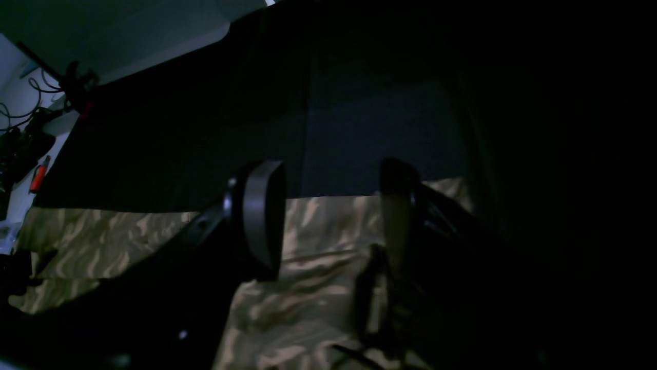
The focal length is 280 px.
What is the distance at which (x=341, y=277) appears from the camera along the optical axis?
0.27 metres

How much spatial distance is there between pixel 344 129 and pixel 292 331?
0.26 meters

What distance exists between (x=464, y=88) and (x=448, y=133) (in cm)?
7.4

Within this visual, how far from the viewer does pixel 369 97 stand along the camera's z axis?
40.9 cm

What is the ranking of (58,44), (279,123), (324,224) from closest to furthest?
(324,224)
(279,123)
(58,44)

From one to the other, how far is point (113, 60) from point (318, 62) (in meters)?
0.65

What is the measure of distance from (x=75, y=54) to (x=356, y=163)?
0.88 meters

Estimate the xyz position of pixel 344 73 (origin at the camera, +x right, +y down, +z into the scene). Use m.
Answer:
(0.025, -0.180, 0.451)

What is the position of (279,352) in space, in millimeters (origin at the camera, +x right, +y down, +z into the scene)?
(-45, 150, 252)

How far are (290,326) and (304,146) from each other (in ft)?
0.77

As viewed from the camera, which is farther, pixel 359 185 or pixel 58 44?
pixel 58 44

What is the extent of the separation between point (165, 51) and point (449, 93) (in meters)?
0.72

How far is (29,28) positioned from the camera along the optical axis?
697 mm

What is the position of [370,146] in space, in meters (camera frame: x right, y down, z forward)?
(0.055, -0.051, 0.369)

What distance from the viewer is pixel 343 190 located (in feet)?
1.14

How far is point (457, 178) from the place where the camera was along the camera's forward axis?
31.4 cm

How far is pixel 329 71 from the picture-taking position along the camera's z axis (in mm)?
465

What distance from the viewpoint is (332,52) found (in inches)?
19.08

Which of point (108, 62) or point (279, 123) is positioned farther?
point (108, 62)

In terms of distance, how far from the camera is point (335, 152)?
1.251 feet

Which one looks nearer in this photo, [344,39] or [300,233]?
[300,233]

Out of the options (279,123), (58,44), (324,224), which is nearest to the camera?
(324,224)

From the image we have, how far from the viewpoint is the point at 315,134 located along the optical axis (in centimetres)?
40.8
